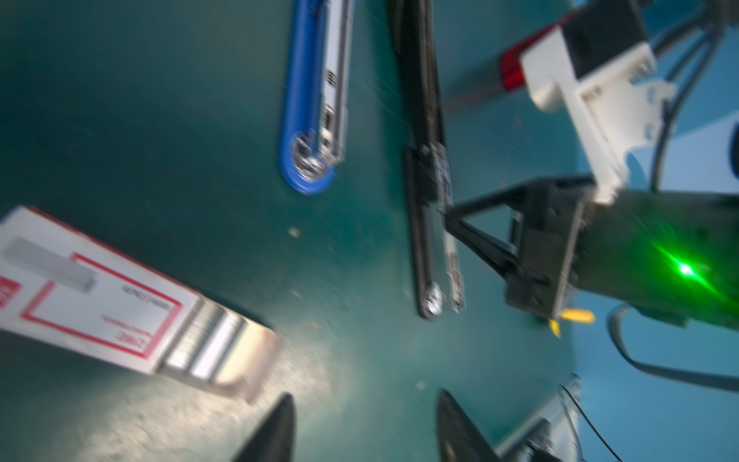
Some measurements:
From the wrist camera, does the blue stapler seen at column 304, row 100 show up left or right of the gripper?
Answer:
Left
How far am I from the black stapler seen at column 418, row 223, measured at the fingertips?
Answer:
0.165 m
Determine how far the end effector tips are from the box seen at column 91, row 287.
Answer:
0.119 m
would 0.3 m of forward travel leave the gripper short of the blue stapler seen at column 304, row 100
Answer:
Nope
